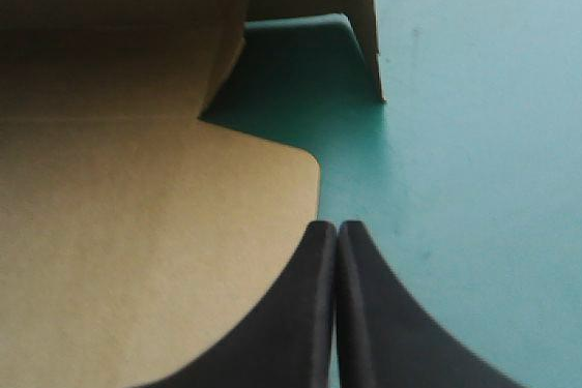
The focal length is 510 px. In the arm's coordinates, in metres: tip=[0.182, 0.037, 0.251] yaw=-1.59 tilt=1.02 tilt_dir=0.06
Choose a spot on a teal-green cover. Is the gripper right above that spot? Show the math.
Teal-green cover: at (517, 106)
Where the gripper would land: below the image
Gap right in the image ≈ 0.107 m
Gap up in the image ≈ 0.178 m
Image right, in the arm's axes = (cos(yaw), sin(yaw)) = (cos(-1.59), sin(-1.59)) = (-0.019, -1.000)
Image up, in the arm's axes = (-sin(yaw), cos(yaw)) = (1.000, -0.019)
Move = gap right × image right + gap up × image up = 0.107 × (-0.019, -1.000) + 0.178 × (1.000, -0.019) = (0.176, -0.110) m
Goal = tip + move = (0.182, 0.037) + (0.176, -0.110) = (0.358, -0.073) m
Length of the move = √(0.176² + (-0.110)²) = 0.208 m
Lined up (within 0.02 m)? 0.208 ≥ 0.02, so no
